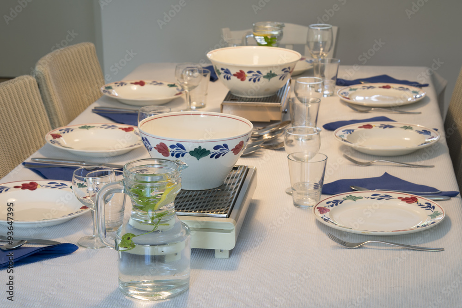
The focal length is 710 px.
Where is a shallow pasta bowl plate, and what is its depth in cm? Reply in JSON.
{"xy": [386, 137], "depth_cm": 184.8}
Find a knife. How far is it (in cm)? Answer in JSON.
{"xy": [405, 191], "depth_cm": 147.6}
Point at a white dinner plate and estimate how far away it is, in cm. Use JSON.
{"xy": [378, 213], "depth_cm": 139.8}
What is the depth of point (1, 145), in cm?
183.9
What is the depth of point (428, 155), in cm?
170.9
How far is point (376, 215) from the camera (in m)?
1.388
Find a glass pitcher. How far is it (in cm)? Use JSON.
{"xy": [150, 230], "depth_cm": 113.0}
